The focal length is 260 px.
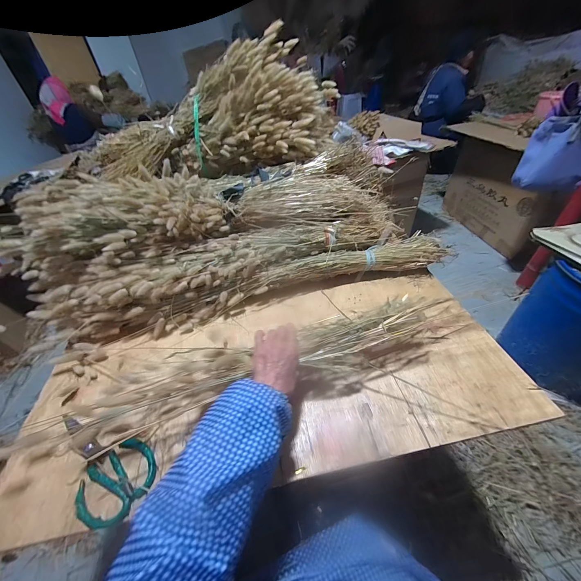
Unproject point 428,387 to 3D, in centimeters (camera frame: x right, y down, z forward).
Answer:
(24.8, 17.4, 46.7)

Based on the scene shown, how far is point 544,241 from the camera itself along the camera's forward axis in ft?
2.791

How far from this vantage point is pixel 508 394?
1.458 feet

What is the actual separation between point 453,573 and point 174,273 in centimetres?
99.4

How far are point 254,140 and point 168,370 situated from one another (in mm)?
712

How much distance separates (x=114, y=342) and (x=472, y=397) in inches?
28.83

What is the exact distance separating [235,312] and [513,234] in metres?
1.723

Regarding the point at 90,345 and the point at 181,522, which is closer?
the point at 181,522

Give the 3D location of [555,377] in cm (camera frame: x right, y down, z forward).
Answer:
(100.6, 33.2, 99.1)

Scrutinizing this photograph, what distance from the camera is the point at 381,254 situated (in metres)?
0.667

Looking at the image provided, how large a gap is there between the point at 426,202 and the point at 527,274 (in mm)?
1110

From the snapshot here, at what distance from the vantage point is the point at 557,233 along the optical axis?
87.4 centimetres

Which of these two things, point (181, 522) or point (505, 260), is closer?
point (181, 522)

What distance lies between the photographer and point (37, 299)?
60.6cm

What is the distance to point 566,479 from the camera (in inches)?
31.05

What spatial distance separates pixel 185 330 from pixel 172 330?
0.034 meters

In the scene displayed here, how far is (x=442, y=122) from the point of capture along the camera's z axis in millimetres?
2081

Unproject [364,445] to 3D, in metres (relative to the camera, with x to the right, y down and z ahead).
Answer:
(0.117, 0.244, 0.409)

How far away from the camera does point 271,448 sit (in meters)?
0.306

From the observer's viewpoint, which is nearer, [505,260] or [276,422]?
[276,422]

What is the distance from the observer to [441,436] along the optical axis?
410 mm

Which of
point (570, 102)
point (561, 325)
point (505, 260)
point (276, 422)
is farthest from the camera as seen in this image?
point (505, 260)

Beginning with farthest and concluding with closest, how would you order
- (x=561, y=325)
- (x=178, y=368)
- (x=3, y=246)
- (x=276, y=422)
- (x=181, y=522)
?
(x=561, y=325) > (x=3, y=246) > (x=178, y=368) > (x=276, y=422) > (x=181, y=522)
